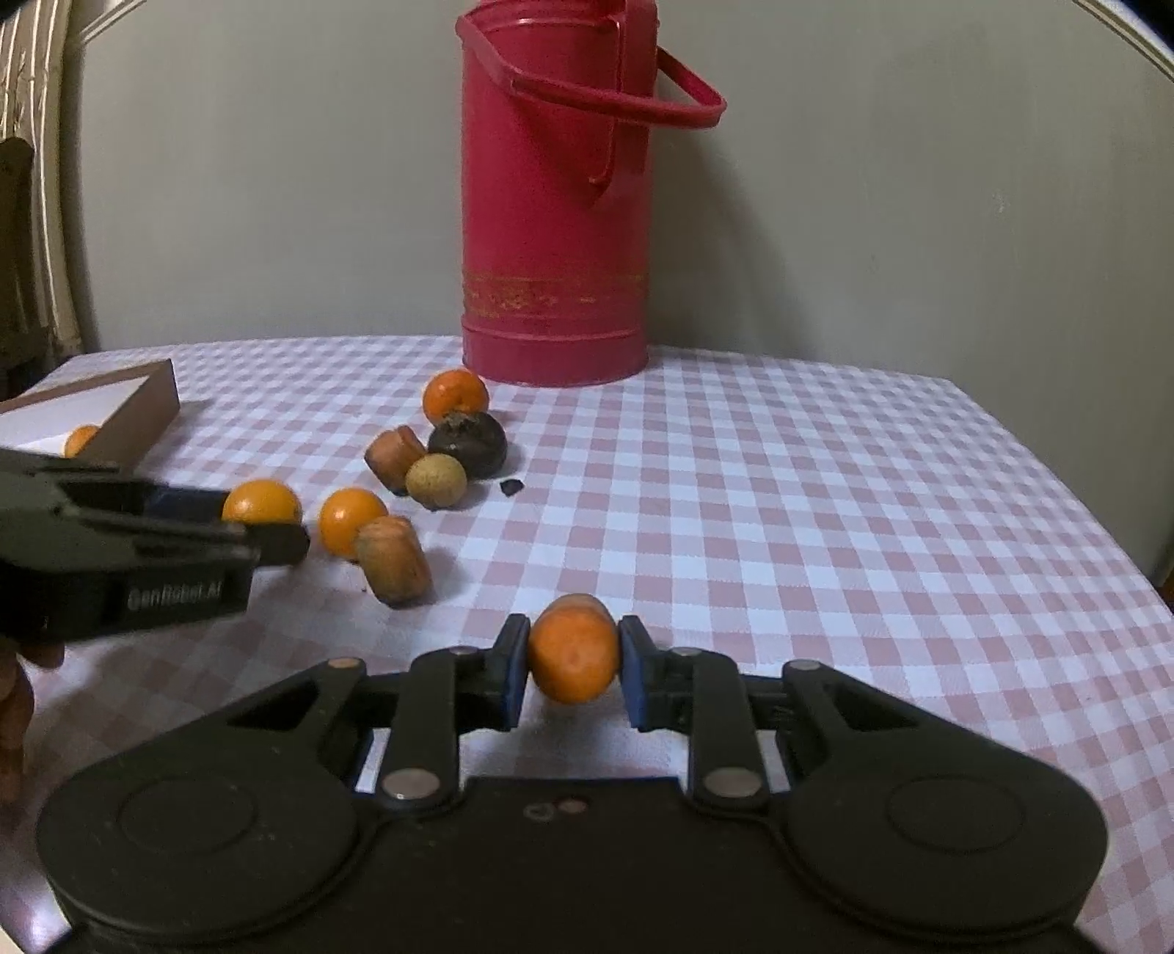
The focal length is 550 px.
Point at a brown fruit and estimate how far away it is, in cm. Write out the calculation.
Location: (393, 561)
Endpoints: (375, 520), (408, 601)
Size in pixels = √((408 - 375)² + (601 - 520)²) = 87 px
Actual size ≈ 3.2 cm
Depth = focal length · actual size / size in pixels = 550 · 3.2 / 87 = 20.2 cm
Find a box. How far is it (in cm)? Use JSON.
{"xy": [132, 405], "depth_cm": 27.8}
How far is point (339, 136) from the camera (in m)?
0.436
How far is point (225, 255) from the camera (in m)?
0.514
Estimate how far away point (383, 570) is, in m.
0.184
